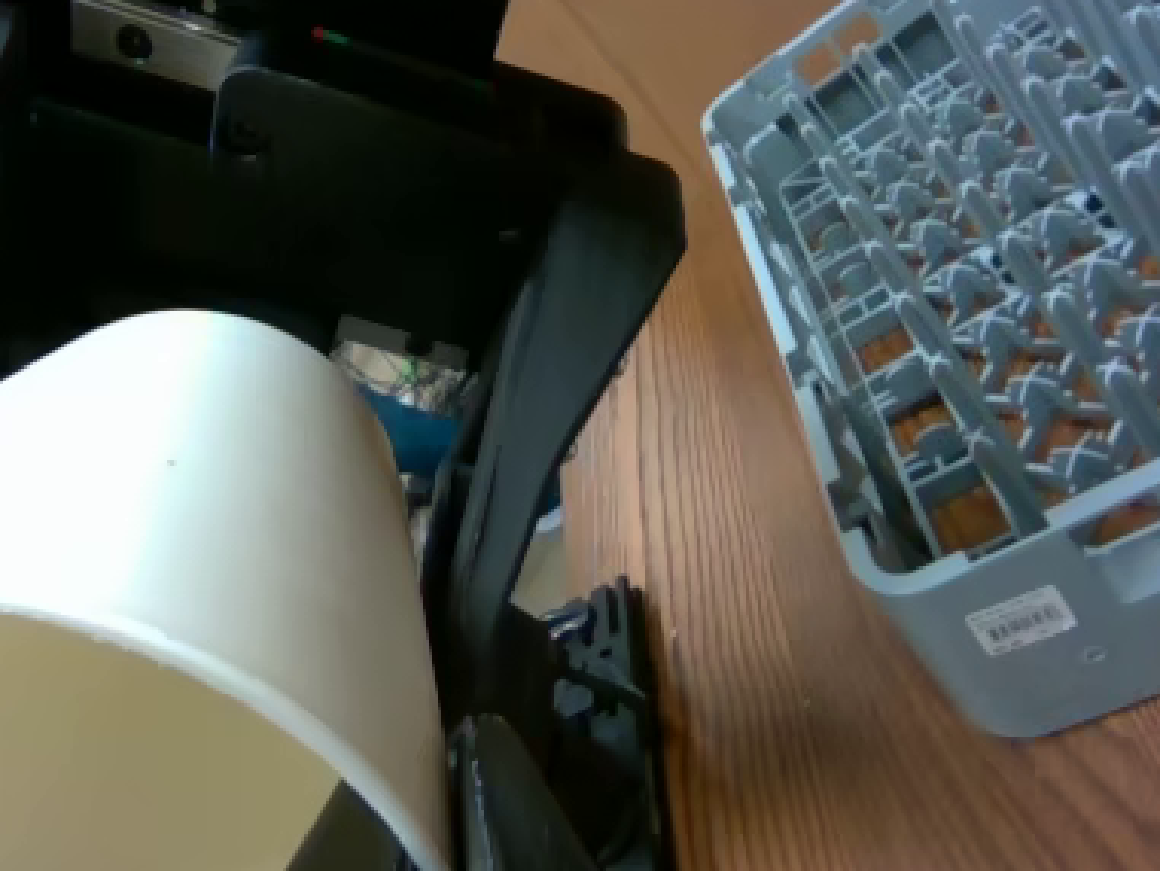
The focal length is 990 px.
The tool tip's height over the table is 346 mm.
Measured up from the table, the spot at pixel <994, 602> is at 83 mm.
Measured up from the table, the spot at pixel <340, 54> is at 388 mm.
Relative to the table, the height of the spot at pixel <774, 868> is 0 mm.
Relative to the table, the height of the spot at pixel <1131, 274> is 24 mm.
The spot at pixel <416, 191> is 367 mm above the table.
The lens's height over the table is 406 mm.
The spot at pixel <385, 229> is 365 mm above the table.
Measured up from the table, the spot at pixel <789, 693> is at 0 mm.
